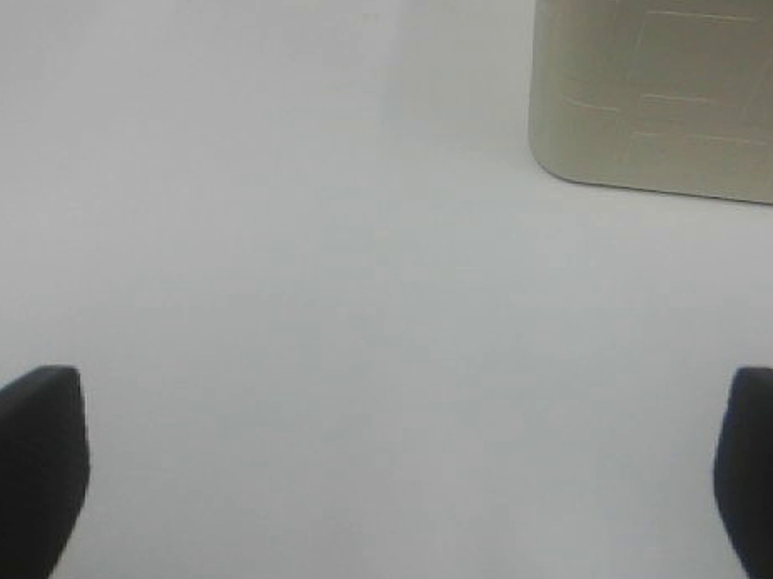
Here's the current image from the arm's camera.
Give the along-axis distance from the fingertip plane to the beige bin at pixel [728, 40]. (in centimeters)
26.8
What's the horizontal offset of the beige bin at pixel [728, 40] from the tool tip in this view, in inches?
5.9 to the right
